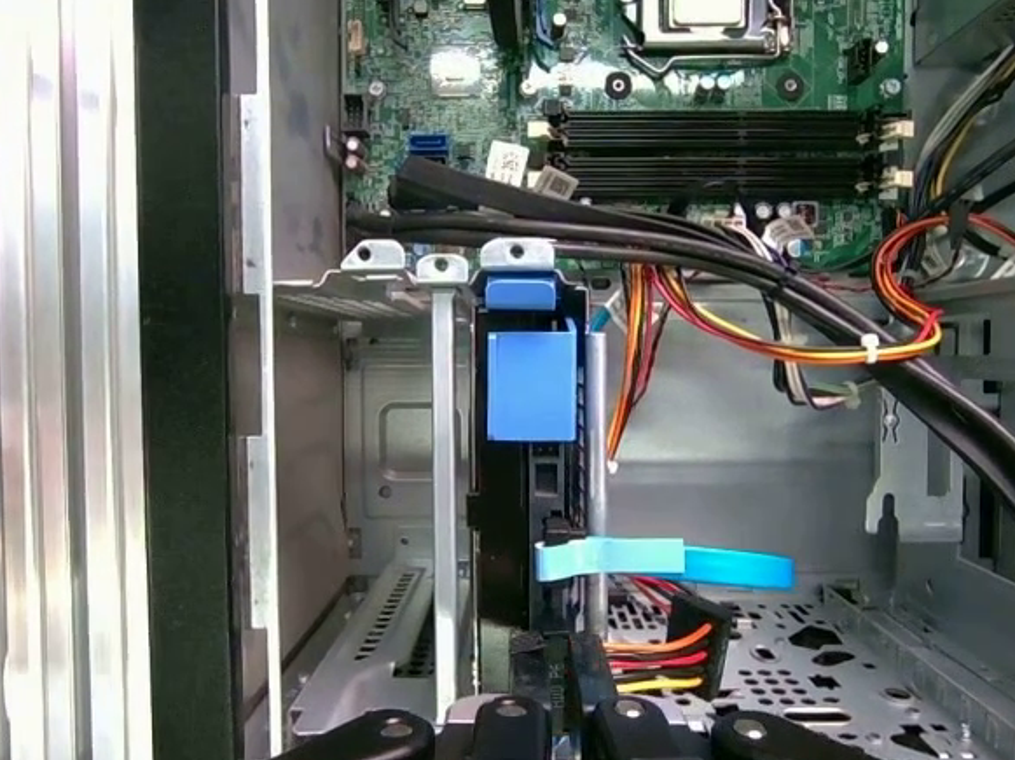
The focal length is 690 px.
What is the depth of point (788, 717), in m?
0.215
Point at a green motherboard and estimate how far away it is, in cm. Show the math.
Location: (428, 67)
Edges: (346, 84), (904, 84)
Size in the image = 904 - 346 = 558 px
True size: about 24.4 cm
Distance from the camera = focal length * true size / size in the image = 690 * 24.4 / 558 = 30.2 cm
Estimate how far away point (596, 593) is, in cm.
17.8
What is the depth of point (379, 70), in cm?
30.2
